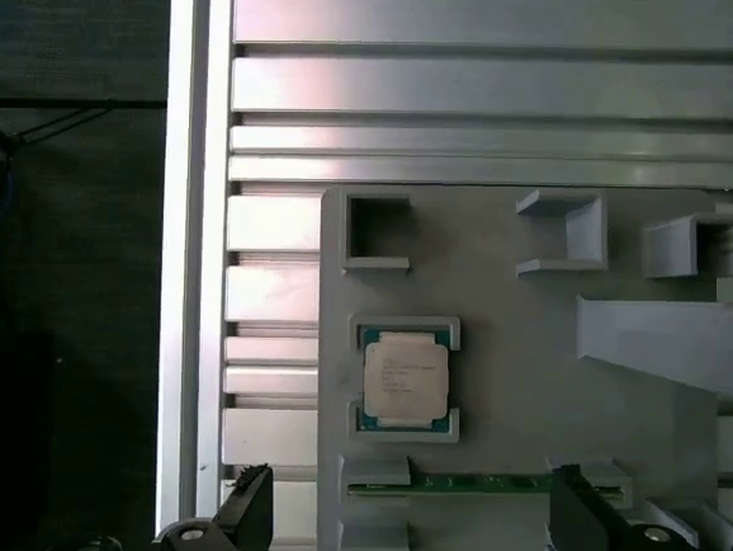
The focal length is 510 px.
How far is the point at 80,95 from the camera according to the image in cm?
116.7

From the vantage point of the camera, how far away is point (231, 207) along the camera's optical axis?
0.29 metres

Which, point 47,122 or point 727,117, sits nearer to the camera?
point 727,117

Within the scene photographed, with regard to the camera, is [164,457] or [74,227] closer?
[164,457]

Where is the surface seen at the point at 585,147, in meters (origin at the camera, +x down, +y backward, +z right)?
(-0.072, -0.281, 0.124)

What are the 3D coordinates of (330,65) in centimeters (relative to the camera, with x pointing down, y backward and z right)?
(-12.0, -28.7, -2.1)

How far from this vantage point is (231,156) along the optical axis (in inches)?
11.36

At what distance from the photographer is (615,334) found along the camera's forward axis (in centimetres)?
23.1

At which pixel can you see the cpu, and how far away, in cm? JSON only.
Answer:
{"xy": [405, 380], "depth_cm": 25.8}

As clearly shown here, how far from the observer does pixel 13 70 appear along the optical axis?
1177 mm

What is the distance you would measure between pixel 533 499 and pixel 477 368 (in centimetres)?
7.7

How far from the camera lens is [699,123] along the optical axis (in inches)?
10.98

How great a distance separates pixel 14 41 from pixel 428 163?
1.33 metres

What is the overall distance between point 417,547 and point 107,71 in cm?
125.4

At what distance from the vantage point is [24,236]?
114.3 cm

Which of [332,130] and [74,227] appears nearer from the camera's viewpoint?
[332,130]

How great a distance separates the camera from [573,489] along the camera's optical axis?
0.13m

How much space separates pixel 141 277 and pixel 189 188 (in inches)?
36.78
